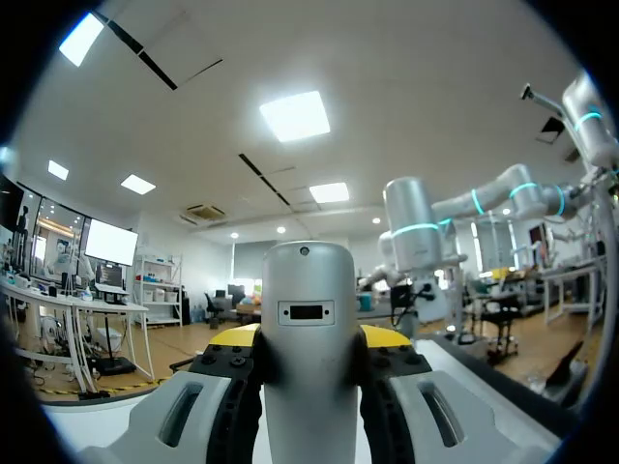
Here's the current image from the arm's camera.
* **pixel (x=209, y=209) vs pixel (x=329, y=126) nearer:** pixel (x=329, y=126)
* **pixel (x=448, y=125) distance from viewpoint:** 1.78 m
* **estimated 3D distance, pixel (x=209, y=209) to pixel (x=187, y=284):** 2.19 m
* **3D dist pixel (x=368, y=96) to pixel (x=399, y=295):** 2.00 m
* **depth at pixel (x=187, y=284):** 4.48 m
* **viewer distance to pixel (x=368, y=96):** 1.60 m
